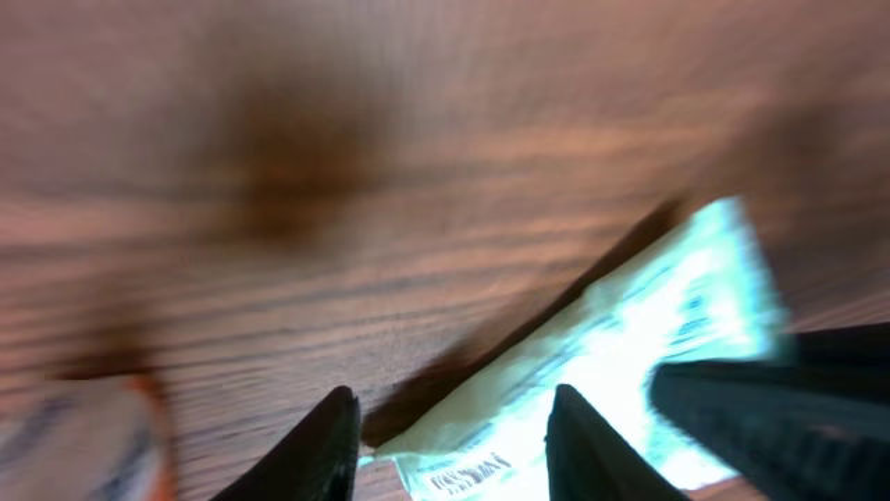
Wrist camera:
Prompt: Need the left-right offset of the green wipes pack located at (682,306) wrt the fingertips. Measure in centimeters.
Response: 7.1 centimetres right

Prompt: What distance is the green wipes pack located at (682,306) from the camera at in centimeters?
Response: about 13.5 centimetres

